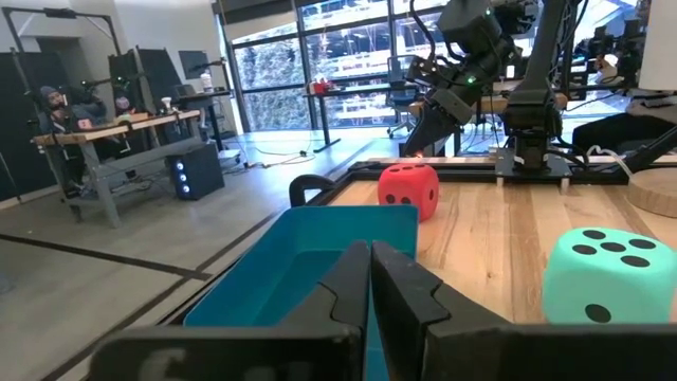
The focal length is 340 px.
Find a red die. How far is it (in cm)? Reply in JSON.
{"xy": [407, 181], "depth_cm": 53.6}
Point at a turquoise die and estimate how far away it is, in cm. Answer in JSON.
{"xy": [609, 278], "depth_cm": 25.9}
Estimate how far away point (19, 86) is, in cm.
396.0
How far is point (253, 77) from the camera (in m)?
5.26
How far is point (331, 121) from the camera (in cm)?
509.6
